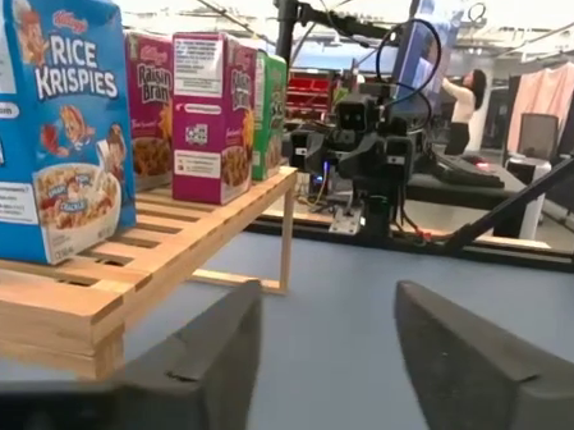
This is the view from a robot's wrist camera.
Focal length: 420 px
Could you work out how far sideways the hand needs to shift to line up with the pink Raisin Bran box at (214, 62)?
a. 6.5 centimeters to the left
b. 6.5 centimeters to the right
a
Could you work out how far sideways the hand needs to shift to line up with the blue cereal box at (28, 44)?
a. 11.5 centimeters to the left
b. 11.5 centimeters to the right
a
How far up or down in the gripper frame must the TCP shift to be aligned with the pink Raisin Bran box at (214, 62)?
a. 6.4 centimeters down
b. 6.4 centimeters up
b
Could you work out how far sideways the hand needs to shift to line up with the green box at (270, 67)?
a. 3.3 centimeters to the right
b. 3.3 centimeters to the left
b
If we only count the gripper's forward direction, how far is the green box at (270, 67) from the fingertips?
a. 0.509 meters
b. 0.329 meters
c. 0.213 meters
b
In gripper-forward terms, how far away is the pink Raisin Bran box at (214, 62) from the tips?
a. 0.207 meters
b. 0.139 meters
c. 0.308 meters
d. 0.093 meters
a
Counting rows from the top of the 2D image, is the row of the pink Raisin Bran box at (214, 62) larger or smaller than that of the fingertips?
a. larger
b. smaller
b
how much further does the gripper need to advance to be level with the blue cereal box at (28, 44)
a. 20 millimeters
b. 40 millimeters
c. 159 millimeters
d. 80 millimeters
d
